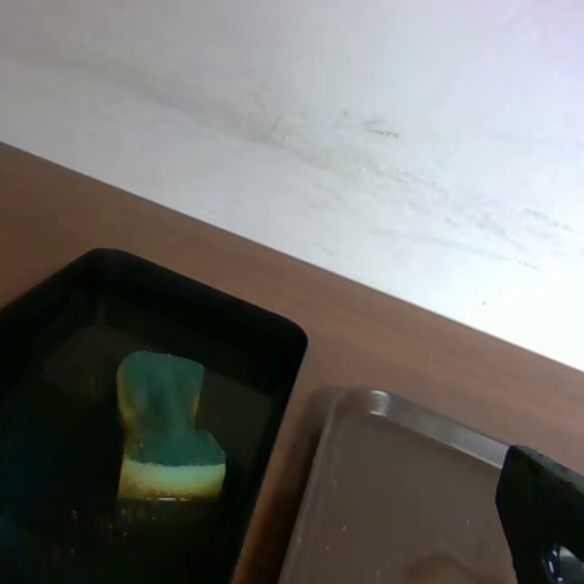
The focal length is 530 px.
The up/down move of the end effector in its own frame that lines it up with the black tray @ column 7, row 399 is 125 millimeters down.
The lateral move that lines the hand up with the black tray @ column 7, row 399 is 143 millimeters left.
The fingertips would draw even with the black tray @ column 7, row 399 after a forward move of 184 millimeters.
